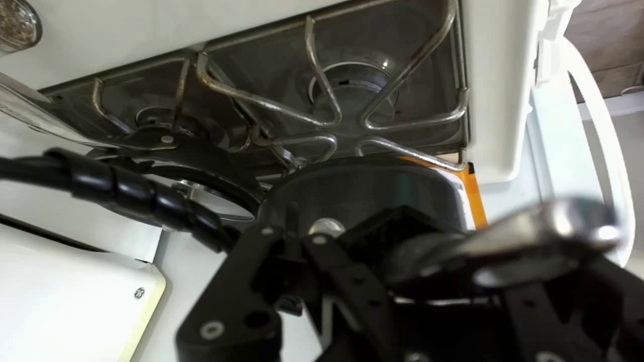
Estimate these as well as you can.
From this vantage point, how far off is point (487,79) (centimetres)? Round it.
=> approx. 32 centimetres
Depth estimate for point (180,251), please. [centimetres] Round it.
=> approx. 63 centimetres
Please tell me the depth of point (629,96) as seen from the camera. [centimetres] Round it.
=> approx. 149 centimetres
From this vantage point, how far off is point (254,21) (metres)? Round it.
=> approx. 0.29 metres
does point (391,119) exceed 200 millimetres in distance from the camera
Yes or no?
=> yes
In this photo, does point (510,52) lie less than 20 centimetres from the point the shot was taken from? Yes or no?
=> no
